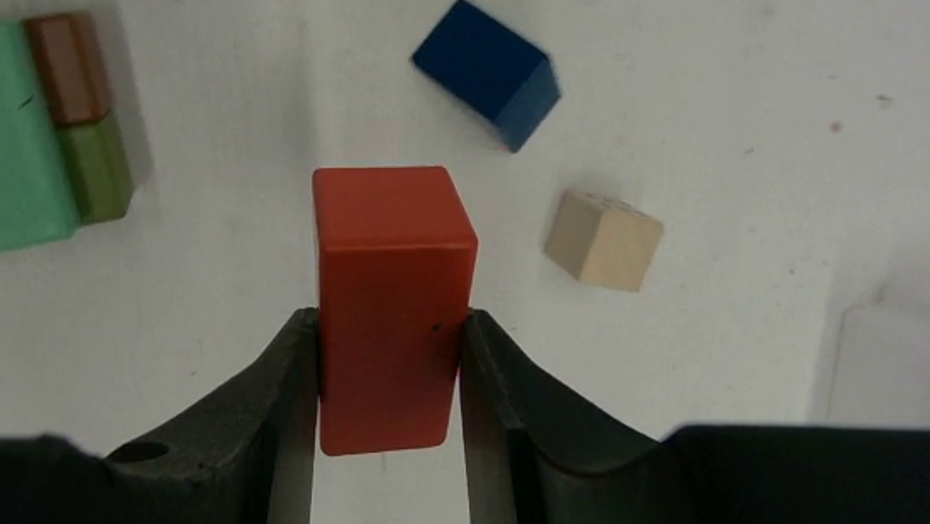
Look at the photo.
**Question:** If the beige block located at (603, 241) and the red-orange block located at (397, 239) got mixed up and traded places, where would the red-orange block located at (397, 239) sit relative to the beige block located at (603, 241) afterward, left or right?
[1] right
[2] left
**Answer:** 1

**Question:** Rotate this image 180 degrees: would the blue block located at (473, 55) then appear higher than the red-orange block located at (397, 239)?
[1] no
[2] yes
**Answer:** 1

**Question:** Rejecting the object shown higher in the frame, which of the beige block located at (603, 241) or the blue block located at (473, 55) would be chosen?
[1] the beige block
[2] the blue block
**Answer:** 1

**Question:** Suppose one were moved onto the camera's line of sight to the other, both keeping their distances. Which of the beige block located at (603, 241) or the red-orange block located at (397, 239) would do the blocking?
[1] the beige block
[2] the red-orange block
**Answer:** 2

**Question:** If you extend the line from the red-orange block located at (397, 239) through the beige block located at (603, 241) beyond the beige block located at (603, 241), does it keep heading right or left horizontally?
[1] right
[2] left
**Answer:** 1

